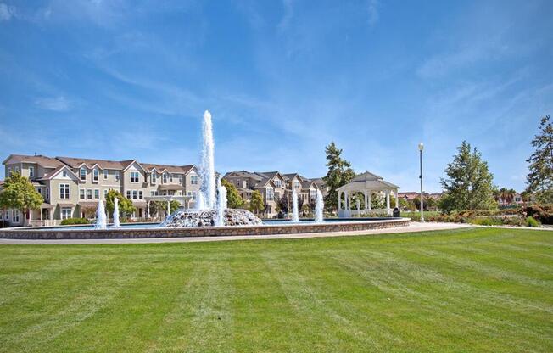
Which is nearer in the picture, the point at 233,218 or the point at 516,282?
the point at 516,282

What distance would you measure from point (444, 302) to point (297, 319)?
3.23m

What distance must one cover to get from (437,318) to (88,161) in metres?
61.1

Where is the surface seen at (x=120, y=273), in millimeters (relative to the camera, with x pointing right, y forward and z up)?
(-4006, 11203, -2486)

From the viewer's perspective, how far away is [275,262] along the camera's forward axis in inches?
499

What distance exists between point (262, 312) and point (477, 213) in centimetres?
3630

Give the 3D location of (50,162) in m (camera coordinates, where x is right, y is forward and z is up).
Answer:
(-29.55, 57.22, 1.83)

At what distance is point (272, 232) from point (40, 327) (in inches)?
506

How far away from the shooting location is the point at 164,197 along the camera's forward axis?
48438mm

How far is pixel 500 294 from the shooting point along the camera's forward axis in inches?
377

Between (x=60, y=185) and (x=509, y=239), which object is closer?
(x=509, y=239)

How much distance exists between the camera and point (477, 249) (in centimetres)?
1588

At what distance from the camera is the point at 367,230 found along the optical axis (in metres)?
22.1

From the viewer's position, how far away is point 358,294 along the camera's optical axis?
934 cm

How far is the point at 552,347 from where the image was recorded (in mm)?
6301

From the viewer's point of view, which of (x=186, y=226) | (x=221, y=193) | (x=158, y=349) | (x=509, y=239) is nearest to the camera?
(x=158, y=349)

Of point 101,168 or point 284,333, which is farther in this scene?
point 101,168

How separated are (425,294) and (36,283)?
8.87m

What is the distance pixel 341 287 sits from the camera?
9992 mm

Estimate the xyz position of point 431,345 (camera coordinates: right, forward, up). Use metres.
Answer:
(2.23, 6.31, -2.44)

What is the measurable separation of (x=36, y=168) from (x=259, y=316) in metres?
57.6

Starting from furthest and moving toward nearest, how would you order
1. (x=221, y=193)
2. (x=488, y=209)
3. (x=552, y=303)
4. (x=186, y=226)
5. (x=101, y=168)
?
(x=101, y=168)
(x=488, y=209)
(x=221, y=193)
(x=186, y=226)
(x=552, y=303)

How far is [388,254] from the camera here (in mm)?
14211
